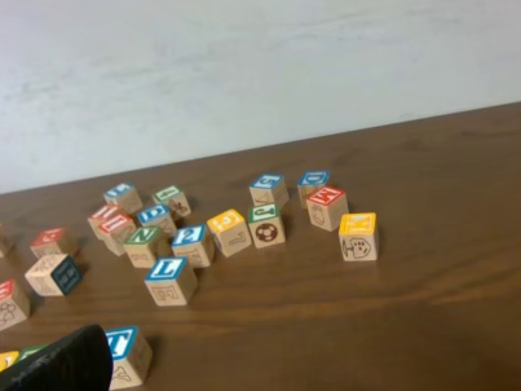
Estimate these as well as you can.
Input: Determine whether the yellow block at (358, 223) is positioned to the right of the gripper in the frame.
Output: yes
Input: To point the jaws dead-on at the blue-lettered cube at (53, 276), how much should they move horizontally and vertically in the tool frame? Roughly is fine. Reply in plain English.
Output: Shift 25 centimeters left and 16 centimeters down.
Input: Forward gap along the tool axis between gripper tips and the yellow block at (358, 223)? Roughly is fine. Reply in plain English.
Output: 25 centimeters in the pointing direction.
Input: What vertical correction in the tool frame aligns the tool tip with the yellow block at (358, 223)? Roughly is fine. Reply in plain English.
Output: You'd move 10 centimeters down.
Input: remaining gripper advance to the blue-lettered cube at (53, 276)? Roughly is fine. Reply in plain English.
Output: Approximately 26 centimeters.
